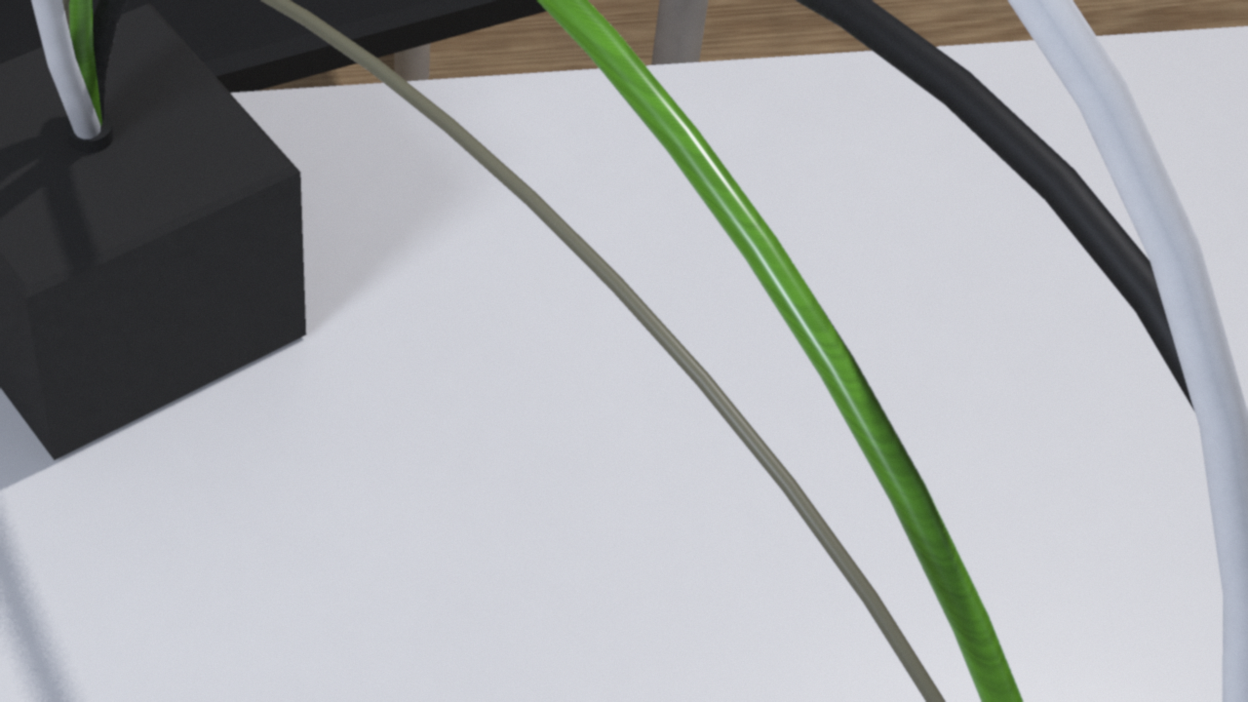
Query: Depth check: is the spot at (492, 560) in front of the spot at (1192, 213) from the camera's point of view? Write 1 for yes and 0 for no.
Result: 1
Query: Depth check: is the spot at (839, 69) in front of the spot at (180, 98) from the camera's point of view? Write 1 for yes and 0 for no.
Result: 0
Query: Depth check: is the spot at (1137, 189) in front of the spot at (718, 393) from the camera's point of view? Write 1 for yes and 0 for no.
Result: 1
